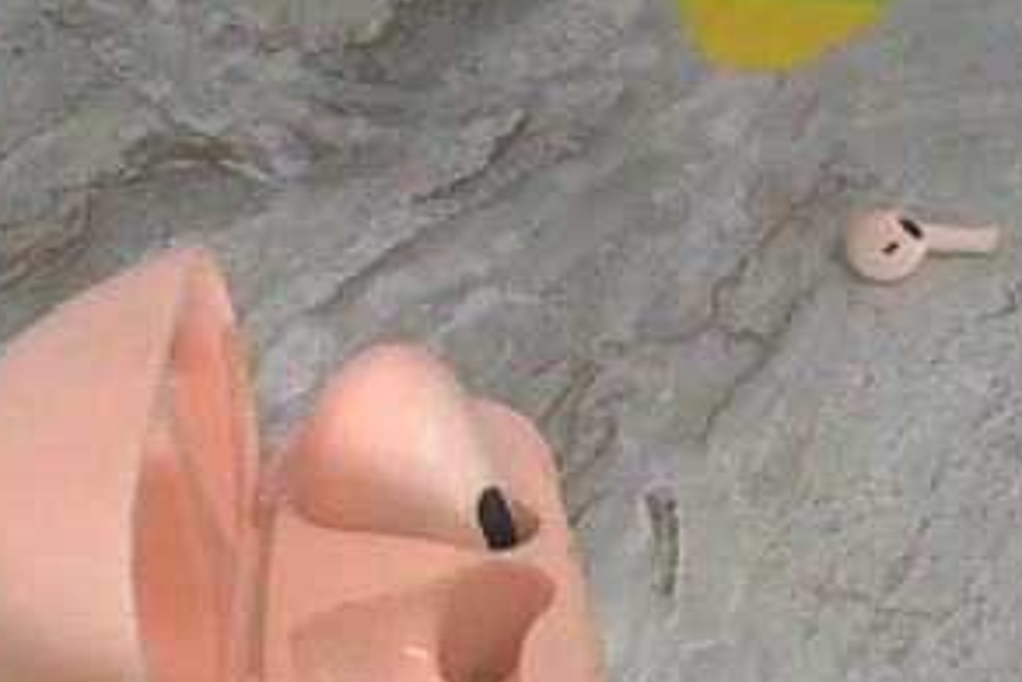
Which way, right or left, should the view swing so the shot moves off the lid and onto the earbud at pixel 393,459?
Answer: Right
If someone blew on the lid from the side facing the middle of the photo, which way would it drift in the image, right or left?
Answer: Left
